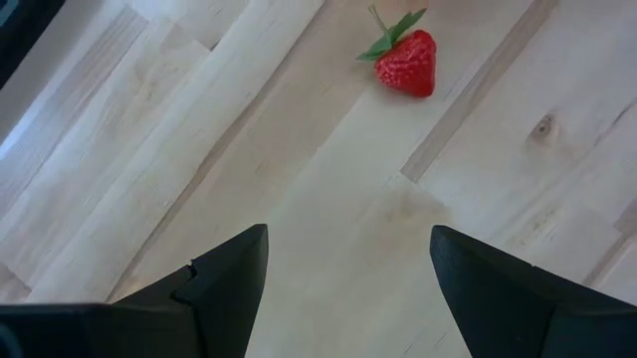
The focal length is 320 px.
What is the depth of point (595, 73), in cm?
17.6
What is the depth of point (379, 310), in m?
0.183
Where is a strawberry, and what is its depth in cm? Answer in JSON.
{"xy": [403, 56], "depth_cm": 15.8}
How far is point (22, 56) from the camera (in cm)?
20.3
